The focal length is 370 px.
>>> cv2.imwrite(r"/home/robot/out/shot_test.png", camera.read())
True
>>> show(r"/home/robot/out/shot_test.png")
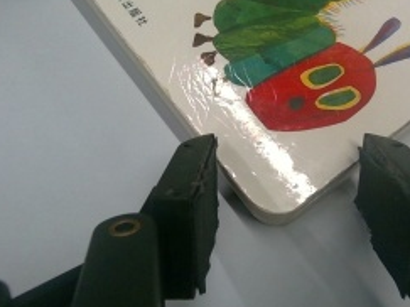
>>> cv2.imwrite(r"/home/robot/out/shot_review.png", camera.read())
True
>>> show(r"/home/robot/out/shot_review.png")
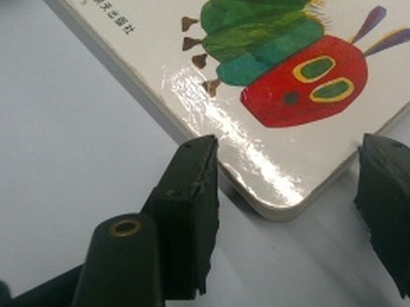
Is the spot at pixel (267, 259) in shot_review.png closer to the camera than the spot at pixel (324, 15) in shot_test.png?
yes
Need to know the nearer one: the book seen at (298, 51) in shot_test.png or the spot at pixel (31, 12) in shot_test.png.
the book seen at (298, 51) in shot_test.png
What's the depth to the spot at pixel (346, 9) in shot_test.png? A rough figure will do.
13 cm
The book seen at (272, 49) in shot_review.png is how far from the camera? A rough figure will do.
11 cm
